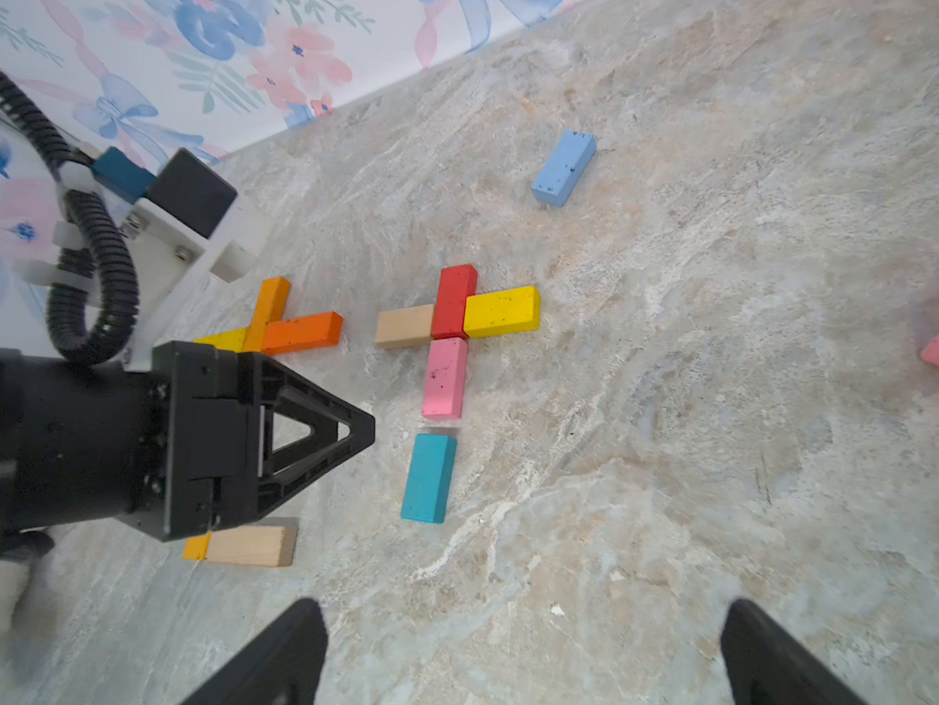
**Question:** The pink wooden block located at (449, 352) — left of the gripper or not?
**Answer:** Yes

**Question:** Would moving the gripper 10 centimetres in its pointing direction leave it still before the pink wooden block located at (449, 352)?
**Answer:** Yes

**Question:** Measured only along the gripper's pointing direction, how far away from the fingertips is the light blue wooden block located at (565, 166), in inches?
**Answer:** 13.6

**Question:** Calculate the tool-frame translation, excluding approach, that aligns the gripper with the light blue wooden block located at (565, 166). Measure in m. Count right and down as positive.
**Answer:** [+0.029, -0.071]

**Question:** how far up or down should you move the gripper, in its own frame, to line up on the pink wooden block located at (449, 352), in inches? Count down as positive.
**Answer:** +2.1

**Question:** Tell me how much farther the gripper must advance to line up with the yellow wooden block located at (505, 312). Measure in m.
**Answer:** 0.267

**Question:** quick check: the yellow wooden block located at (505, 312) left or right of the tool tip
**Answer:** left

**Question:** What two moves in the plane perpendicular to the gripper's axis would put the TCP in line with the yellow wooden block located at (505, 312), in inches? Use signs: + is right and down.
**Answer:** [-0.8, +1.0]

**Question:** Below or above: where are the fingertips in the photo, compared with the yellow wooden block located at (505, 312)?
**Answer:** Below

